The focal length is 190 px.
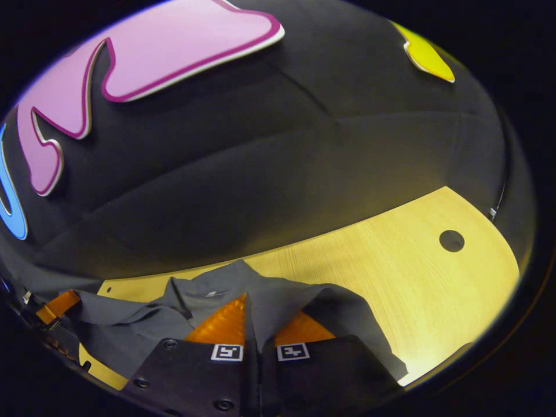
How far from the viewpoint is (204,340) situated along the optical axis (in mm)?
64

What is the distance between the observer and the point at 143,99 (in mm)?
105

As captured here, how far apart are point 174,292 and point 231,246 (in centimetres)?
15.9

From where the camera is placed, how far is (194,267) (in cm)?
34.3

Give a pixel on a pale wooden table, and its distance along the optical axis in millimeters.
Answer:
(406, 278), 216 millimeters

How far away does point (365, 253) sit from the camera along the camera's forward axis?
0.29 meters

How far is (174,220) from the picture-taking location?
230 millimetres

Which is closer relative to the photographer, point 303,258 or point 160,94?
point 160,94

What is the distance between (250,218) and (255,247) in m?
0.09

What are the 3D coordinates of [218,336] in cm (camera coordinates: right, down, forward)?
(-2.9, 7.6, 7.0)

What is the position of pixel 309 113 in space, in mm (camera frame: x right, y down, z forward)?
(35, -111, 167)

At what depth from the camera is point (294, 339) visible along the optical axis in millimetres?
71

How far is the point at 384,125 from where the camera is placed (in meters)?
0.19

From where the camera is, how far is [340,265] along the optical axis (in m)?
0.29

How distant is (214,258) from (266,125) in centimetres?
27.9

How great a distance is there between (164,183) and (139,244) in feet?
0.55

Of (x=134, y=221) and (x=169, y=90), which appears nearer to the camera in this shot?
(x=169, y=90)
